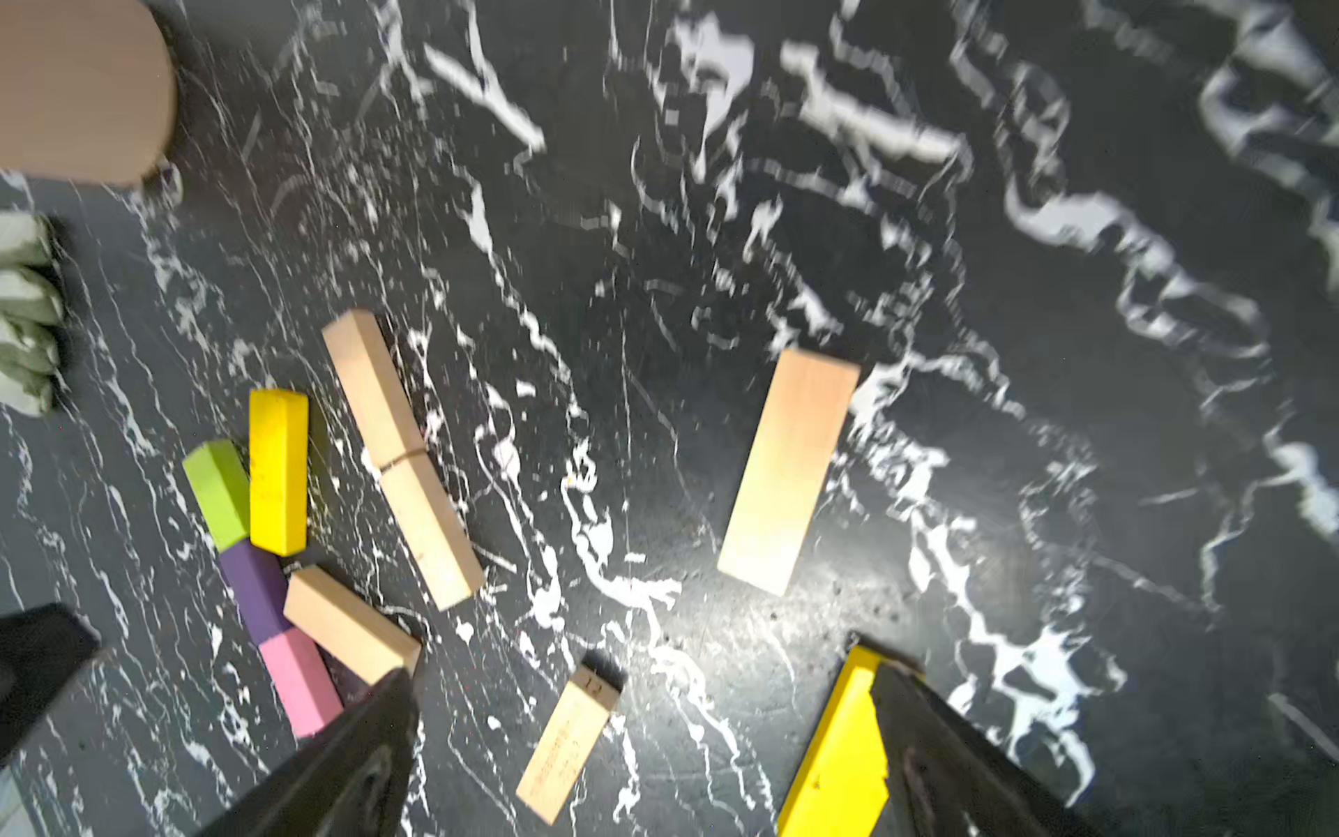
Query: Between the plain tan wooden block at (811, 390) and the pink block at (295, 664), which is at greater depth?
Result: the pink block
Query: Determine the distance from the lime green block at (216, 475) to the purple block at (253, 573). In cm, please.
Result: about 6.3 cm
Query: I'm about to grab the purple block at (253, 573). How wide is it in cm?
Result: about 3.5 cm
Query: What's the camera's distance to the purple block at (253, 573) in cm?
Result: about 29.8 cm
Query: how far away is the yellow block at (276, 405) from the camera in this shot
In cm, please.
Result: about 27.3 cm
Query: Ignoring perspective, which is bigger, the purple block at (253, 573) or the yellow block at (276, 405)?
Result: the yellow block
